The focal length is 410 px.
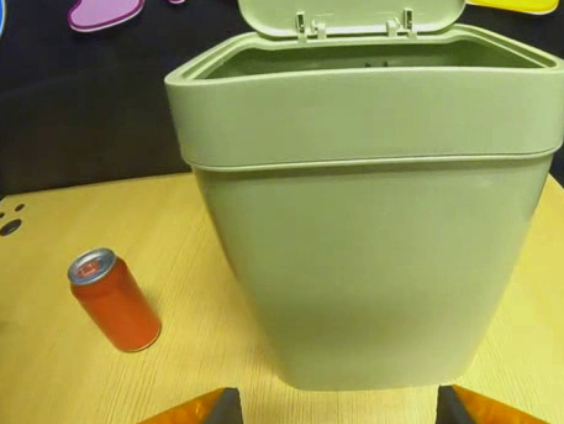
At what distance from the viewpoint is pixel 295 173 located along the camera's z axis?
16.7 cm

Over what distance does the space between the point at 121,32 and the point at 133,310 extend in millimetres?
401

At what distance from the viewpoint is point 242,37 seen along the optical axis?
0.288 m

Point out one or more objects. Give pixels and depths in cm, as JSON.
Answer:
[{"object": "pop can", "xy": [114, 301], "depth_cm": 33.7}, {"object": "garbage bin", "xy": [369, 192], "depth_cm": 16.9}]

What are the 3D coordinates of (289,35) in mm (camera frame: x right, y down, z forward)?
(2, -163, 294)

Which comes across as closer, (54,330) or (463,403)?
(463,403)

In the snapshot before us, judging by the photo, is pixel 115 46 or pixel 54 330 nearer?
pixel 54 330

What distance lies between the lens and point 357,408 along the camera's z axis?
0.285 meters

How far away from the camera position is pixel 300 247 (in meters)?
0.196

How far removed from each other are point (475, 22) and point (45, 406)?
2.385 ft

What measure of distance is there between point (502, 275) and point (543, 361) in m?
0.166

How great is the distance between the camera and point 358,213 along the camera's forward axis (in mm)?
177

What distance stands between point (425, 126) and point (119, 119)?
56.0 cm

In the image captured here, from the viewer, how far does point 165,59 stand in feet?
1.628

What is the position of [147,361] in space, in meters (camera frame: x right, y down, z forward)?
(-0.143, 0.170, 0.364)

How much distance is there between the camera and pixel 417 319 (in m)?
0.225

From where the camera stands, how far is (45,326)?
420mm

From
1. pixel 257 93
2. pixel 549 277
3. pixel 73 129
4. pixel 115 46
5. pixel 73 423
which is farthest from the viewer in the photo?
pixel 73 129
